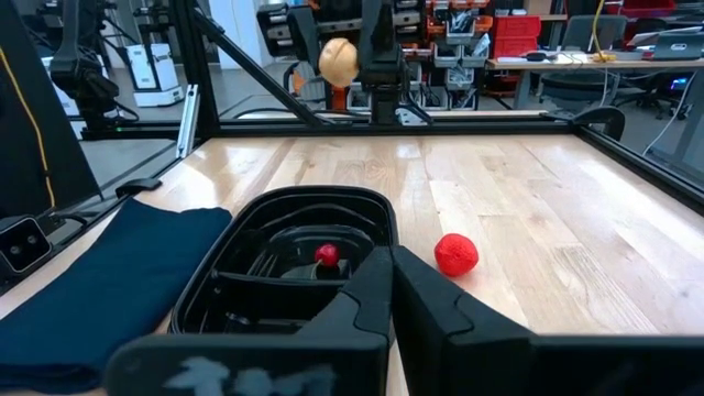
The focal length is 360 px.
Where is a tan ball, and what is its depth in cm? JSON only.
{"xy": [336, 62], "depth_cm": 33.4}
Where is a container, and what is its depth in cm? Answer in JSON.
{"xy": [512, 26], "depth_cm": 204.7}
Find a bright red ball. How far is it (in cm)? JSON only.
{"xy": [326, 252], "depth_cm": 33.9}
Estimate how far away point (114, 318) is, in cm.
27.8
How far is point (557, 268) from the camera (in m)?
0.335
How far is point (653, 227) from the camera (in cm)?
38.8
